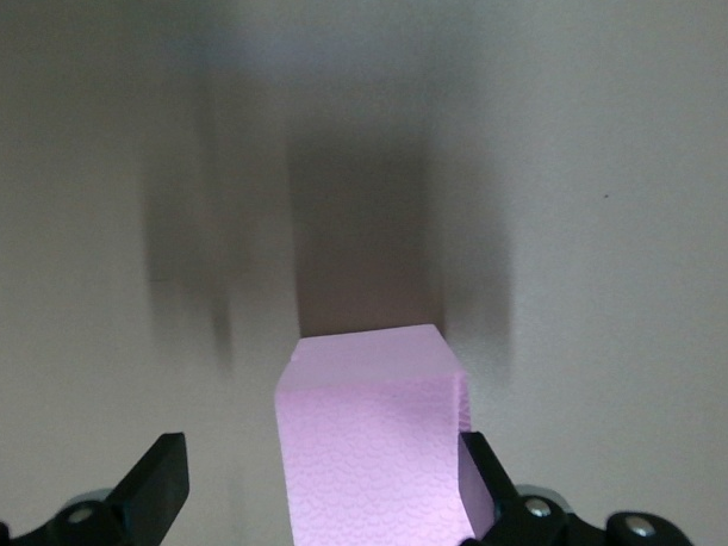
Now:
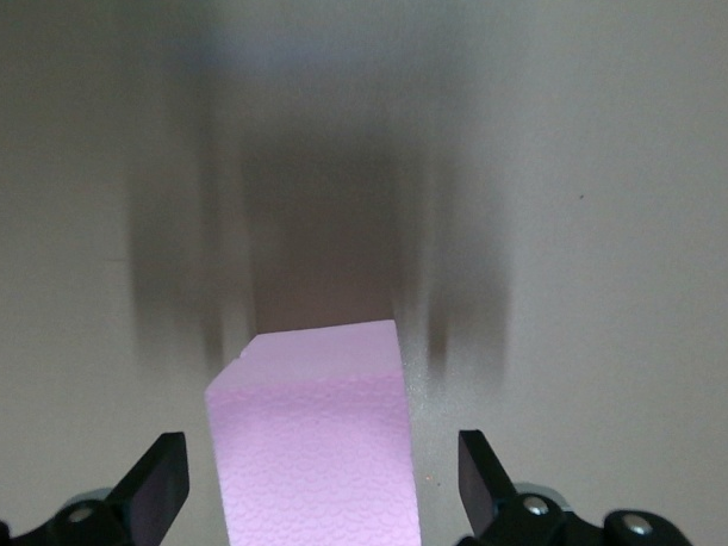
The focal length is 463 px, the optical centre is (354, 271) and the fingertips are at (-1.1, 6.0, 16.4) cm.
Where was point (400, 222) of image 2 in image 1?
[428, 222]
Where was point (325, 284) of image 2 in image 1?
[361, 285]
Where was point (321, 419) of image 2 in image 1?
[387, 419]
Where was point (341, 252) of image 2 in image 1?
[373, 253]
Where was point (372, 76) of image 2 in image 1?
[386, 77]
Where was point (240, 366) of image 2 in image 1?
[299, 368]
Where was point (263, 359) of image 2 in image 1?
[320, 362]
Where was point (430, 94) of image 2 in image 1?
[447, 96]
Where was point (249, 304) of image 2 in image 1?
[292, 307]
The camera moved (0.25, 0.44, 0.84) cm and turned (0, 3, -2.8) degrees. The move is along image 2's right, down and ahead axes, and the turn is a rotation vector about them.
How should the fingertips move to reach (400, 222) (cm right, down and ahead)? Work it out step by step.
In image 1: (428, 222)
Lens distortion: small
Corrected for the turn = (428, 222) rotated by (0, -3, 2.8) degrees = (406, 225)
Parallax in x = 406 − 400 = 6 px, too small to triangulate
Depth ≈ 18.6 cm
Right of the camera = (x − centre x) × depth / focal length = (400 − 354) × 18.6 / 463 = 1.8 cm
Down from the camera = (y − centre y) × depth / focal length = (222 − 271) × 18.6 / 463 = -2.0 cm
Offset = (right, down, depth) − fingertips = (1.8, -2.0, 18.6) − (-1.1, 6.0, 16.4) = (2.9, -8.0, 2.2) cm
If I closed now, would that point be between the fingertips? no
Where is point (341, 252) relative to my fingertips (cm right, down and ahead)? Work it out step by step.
In image 1: (373, 253)
Lens distortion: small
Corrected for the turn = (373, 253) rotated by (0, -3, 2.8) degrees = (350, 253)
Parallax in x = 350 − 341 = 9 px, too small to triangulate
Depth ≈ 18.9 cm
Right of the camera = (x − centre x) × depth / focal length = (341 − 354) × 18.9 / 463 = -0.5 cm
Down from the camera = (y − centre y) × depth / focal length = (252 − 271) × 18.9 / 463 = -0.8 cm
Offset = (right, down, depth) − fingertips = (-0.5, -0.8, 18.9) − (-1.1, 6.0, 16.4) = (0.6, -6.8, 2.5) cm
If I closed now, would that point be between the fingertips? no
